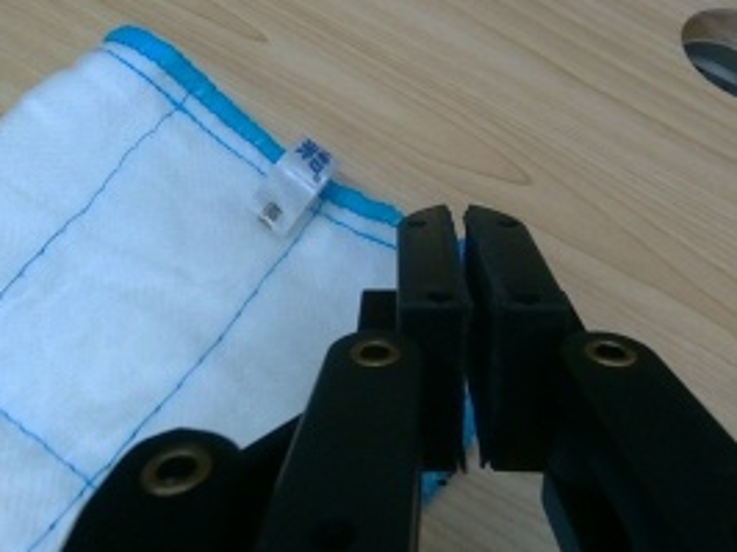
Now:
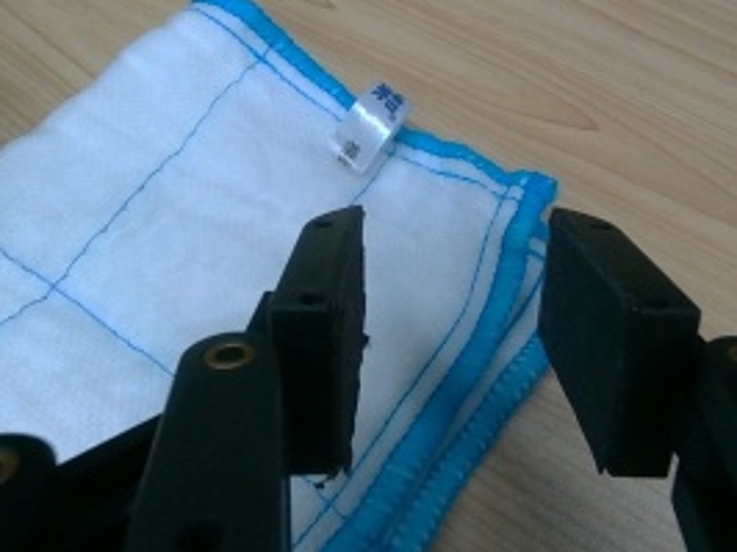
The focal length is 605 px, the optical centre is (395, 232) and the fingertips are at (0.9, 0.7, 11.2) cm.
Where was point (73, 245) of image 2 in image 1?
out of view
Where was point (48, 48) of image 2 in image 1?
out of view
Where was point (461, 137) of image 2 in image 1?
[391, 192]
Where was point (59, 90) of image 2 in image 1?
out of view
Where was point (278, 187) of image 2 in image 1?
[193, 251]
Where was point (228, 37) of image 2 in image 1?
[142, 83]
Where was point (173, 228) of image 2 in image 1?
[75, 298]
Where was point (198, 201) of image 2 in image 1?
[104, 267]
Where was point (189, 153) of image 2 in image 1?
[96, 213]
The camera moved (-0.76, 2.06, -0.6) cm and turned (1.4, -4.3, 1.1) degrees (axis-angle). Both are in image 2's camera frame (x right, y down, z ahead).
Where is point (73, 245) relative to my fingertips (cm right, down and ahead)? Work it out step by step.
Same point in image 1: out of view, so can't triangulate
Estimated depth ≈ 14.5 cm
Right of the camera = (x − centre x) × depth ÷ focal length = (73 − 395) × 14.5 ÷ 605 = -7.7 cm
Down from the camera = (y − centre y) × depth ÷ focal length = (245 − 232) × 14.5 ÷ 605 = 0.3 cm
From the fingertips = (right, down, depth) − fingertips = (-7.7, 0.3, 14.5) − (0.9, 0.7, 11.2) = (-8.6, -0.4, 3.3) cm
Between the fingers? no
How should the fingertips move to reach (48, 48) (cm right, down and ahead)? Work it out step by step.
Same point in image 1: out of view, so can't triangulate
Estimated depth ≈ 19.6 cm
Right of the camera ≈ -11.4 cm
Down from the camera ≈ -6.0 cm
From the fingertips = (right, down, depth) − fingertips = (-11.4, -6.0, 19.6) − (0.9, 0.7, 11.2) = (-12.3, -6.7, 8.4) cm
Between the fingers? no
